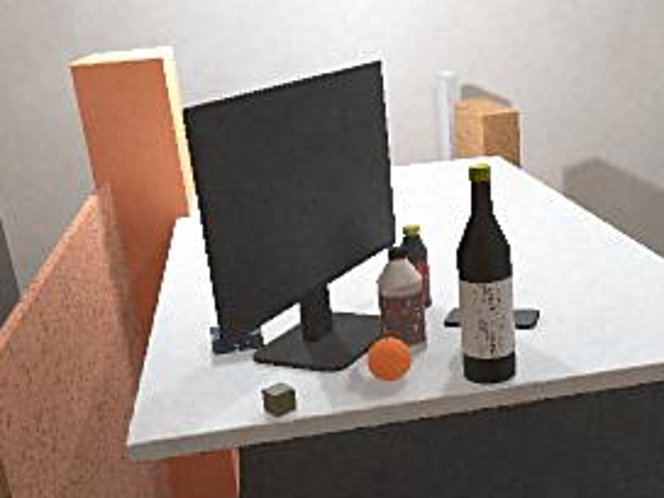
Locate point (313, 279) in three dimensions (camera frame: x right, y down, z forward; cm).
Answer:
(-2.7, 4.8, 142.6)

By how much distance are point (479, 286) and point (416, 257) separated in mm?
341

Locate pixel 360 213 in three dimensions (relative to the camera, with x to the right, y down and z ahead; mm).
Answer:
(49, -58, 1541)

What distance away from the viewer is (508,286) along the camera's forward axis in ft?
4.040

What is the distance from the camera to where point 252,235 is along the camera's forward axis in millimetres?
1286

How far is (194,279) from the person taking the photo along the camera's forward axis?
1.902 m

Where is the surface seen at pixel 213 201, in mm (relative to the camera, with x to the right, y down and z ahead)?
(-151, -60, 1211)

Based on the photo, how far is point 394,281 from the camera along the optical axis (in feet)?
4.465

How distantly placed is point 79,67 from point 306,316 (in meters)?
1.178

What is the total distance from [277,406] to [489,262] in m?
0.346

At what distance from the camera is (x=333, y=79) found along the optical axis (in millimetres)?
1448

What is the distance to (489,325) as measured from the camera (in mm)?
1233

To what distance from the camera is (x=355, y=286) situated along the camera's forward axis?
1743mm

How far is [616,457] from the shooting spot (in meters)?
2.657

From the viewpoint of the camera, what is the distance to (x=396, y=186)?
2556 mm
